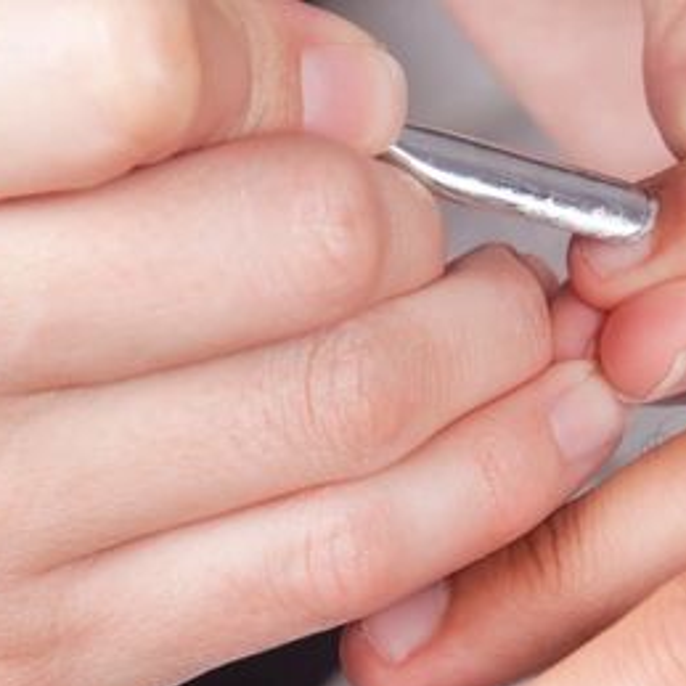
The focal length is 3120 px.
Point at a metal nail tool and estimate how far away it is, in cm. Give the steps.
Position in the image: (523, 186)
Opposite edges: (388, 149), (655, 221)
Span in pixels = √((655 - 388)² + (221 - 149)²) = 277 px
Actual span ≈ 2.9 cm
Distance from the camera = focal length × actual span / span in pixels = 3120 × 2.9 / 277 = 32.7 cm
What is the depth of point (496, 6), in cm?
42.6
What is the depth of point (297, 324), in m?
0.31
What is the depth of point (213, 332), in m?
0.30
